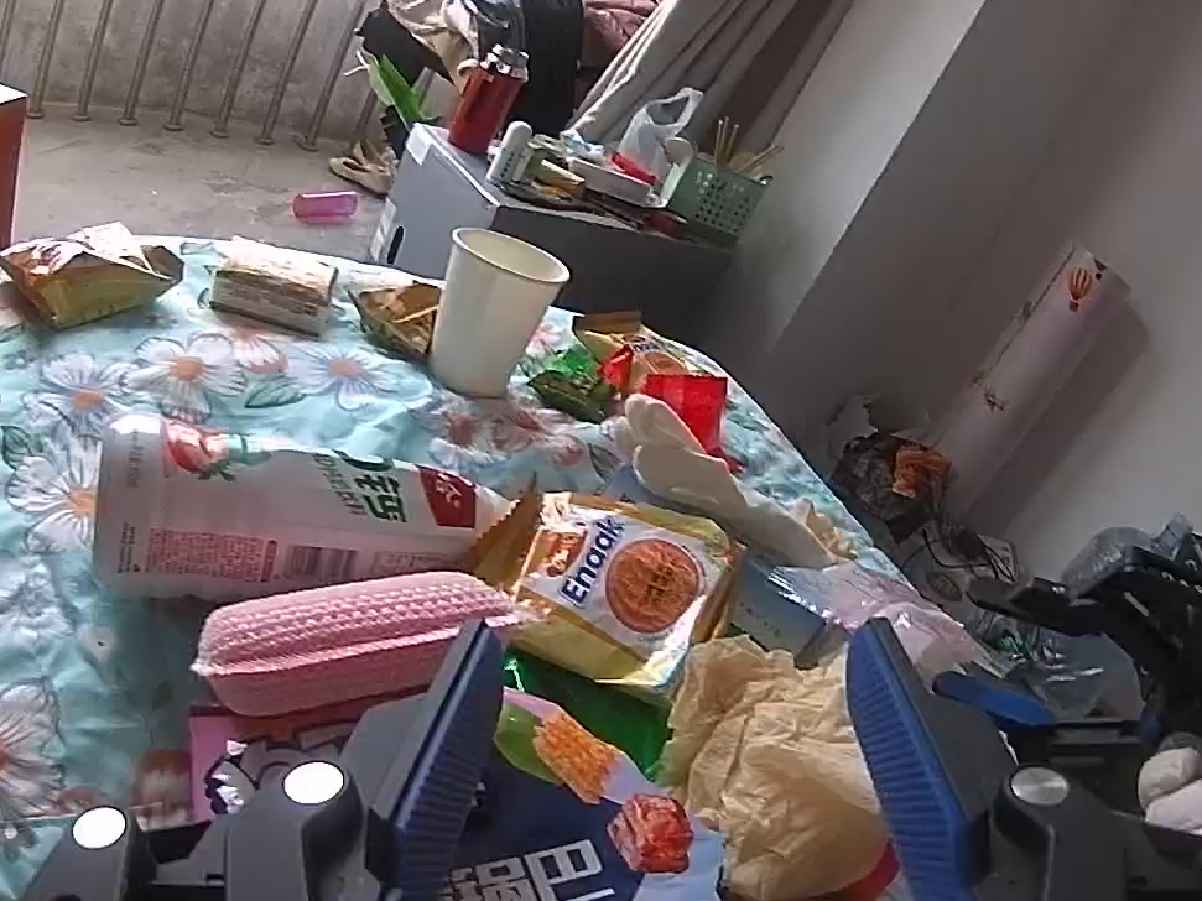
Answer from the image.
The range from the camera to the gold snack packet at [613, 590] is 28.6 centimetres.
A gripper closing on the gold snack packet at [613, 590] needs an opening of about 10.0 centimetres.
